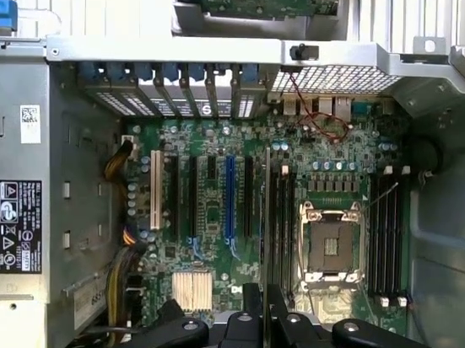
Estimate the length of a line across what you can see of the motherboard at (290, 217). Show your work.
True size: about 32.2 cm
Opposite edges: (126, 219), (407, 217)
Apparent size = sqrt((407 - 126)^2 + (219 - 217)^2) = 281 px
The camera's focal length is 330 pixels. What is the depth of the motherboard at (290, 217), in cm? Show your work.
Distance = focal length * true size / apparent size = 330 * 32.2 / 281 = 37.8 cm
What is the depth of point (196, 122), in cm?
37.5
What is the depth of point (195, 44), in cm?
22.2
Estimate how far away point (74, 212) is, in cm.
26.6
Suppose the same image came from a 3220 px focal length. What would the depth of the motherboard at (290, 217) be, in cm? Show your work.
Distance = focal length * true size / apparent size = 3220 * 32.2 / 281 = 369.0 cm
